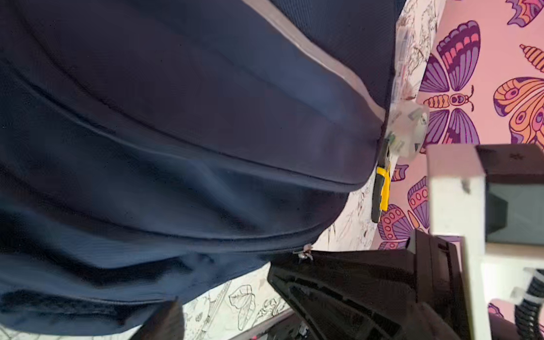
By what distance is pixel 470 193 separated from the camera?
123 millimetres

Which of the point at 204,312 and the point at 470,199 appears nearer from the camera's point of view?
the point at 470,199

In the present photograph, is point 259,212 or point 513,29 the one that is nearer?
point 259,212

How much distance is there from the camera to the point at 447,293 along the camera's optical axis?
17.5cm

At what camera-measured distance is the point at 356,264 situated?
0.189 meters

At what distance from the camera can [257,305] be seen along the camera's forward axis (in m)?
0.414

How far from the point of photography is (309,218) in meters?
0.184

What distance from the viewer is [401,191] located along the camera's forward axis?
75.4 centimetres

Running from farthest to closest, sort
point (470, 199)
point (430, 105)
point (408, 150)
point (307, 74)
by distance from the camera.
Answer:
point (430, 105)
point (408, 150)
point (307, 74)
point (470, 199)

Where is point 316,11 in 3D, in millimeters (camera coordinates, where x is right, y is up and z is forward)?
(22, 72, 152)

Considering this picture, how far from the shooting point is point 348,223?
0.577 metres

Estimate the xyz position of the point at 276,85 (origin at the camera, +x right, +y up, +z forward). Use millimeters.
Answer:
(2, 35, 140)

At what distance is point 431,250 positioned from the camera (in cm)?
19.5

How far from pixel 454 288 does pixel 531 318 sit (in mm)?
34

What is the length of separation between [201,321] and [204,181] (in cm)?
24.5

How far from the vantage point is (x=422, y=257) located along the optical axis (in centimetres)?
18.9

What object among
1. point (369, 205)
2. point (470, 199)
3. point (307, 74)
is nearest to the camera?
point (470, 199)

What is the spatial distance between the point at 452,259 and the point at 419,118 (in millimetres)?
444

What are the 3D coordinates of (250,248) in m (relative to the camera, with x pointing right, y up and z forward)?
(-0.010, -0.035, 0.165)

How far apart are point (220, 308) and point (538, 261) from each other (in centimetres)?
29.7

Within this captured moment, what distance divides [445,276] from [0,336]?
24.9 centimetres

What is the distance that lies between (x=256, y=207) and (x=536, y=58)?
0.741 meters

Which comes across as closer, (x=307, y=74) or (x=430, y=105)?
(x=307, y=74)
